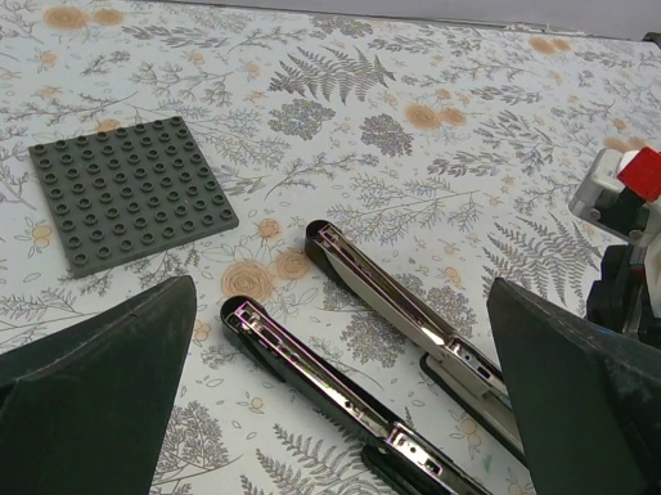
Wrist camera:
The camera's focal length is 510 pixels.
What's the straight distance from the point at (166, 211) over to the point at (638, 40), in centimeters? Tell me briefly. 85.2 cm
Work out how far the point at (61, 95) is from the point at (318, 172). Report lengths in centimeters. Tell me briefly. Around 24.3 cm, point to point.
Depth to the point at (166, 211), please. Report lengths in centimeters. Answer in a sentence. Its depth is about 40.4 cm.
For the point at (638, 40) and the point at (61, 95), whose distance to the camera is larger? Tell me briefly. The point at (638, 40).
